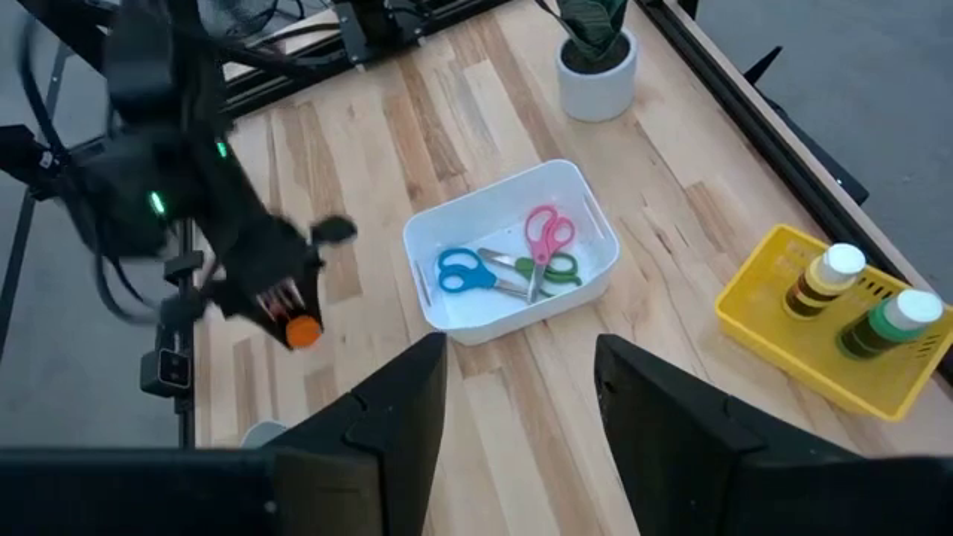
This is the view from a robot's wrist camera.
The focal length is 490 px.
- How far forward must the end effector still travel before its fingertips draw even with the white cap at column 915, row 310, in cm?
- 22.6 centimetres.
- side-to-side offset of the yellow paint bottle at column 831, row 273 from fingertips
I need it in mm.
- Right by 273 millimetres.
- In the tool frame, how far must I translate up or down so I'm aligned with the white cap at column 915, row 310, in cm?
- Down by 9.6 centimetres.
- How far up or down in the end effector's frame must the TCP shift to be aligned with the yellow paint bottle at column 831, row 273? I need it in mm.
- Down by 81 millimetres.
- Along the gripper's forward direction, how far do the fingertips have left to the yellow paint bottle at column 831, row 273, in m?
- 0.265 metres.
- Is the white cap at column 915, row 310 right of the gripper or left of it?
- Right.
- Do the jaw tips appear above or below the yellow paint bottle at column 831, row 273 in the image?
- Below.
